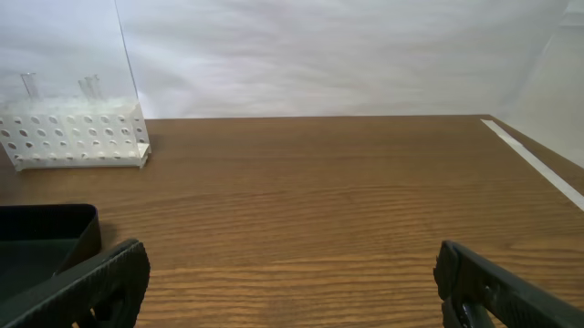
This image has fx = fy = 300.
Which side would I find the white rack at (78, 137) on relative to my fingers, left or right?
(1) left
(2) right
1

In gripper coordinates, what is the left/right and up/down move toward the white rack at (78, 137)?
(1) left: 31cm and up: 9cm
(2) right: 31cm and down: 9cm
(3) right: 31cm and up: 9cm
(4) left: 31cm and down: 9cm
4

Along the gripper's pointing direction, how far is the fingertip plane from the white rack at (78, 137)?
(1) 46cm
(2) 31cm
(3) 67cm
2

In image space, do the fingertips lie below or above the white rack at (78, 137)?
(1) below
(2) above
1

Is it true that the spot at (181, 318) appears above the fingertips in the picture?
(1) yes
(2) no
2

